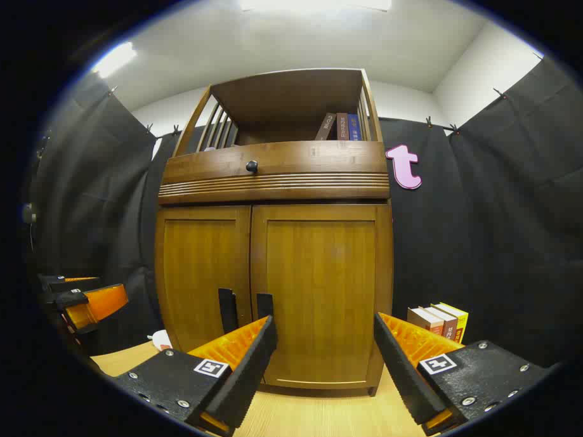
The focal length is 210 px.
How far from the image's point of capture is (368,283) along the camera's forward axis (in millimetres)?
356

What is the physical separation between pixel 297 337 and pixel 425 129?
4.623 feet

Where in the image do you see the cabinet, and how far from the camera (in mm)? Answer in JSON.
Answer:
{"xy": [330, 293], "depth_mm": 369}

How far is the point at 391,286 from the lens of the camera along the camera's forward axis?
342mm

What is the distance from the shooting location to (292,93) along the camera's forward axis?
2.262 ft

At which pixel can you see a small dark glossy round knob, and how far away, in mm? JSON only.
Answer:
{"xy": [252, 165], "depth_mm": 425}

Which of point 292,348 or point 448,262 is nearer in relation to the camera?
point 292,348

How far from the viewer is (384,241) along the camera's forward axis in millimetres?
361

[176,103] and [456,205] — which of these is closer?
[456,205]

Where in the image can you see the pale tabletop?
(321, 421)

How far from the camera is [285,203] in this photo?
42.7 cm

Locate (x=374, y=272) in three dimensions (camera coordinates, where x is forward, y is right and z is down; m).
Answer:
(0.357, 0.158, 0.119)

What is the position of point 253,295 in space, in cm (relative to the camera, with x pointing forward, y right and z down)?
(40.2, -8.6, 18.3)

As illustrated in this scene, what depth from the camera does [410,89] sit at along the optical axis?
1.647m

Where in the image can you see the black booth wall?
(518, 230)

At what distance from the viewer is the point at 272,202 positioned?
432mm

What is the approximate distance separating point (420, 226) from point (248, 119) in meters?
1.045

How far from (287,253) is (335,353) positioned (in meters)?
0.276

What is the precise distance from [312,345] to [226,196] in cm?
41.7

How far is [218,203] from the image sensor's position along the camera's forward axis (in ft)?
1.489

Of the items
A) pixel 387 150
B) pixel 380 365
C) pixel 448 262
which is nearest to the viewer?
pixel 380 365
